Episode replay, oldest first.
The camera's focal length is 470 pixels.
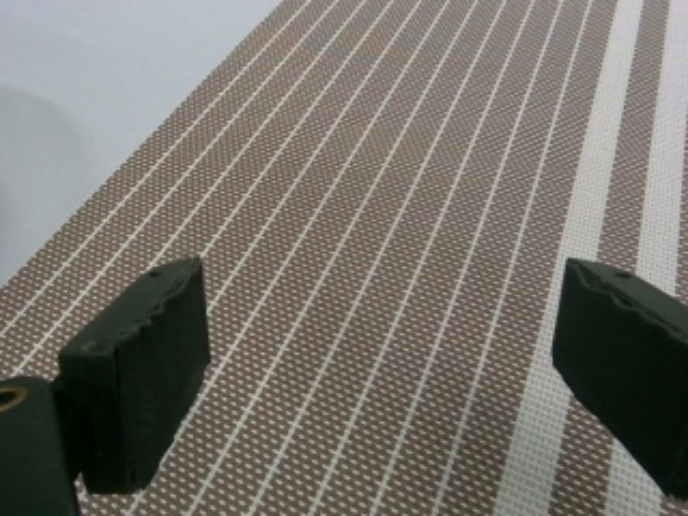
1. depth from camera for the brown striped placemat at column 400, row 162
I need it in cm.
approx. 16.8 centimetres
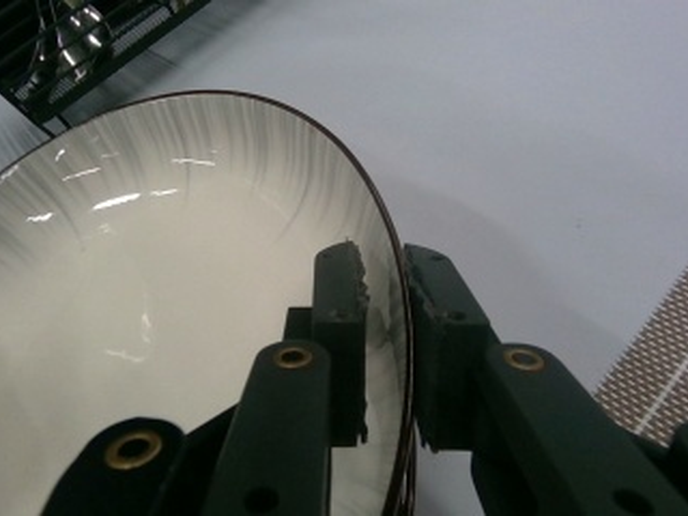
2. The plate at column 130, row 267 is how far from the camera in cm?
approx. 19.2 centimetres
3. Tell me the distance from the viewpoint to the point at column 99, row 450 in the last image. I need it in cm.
approx. 5.5 centimetres
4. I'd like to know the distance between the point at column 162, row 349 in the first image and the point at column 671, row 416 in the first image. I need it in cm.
approx. 7.4 centimetres
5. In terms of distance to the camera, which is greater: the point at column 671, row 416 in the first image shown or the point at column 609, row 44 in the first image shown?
the point at column 609, row 44 in the first image shown
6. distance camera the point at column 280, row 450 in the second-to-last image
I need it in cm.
approx. 11.4 centimetres
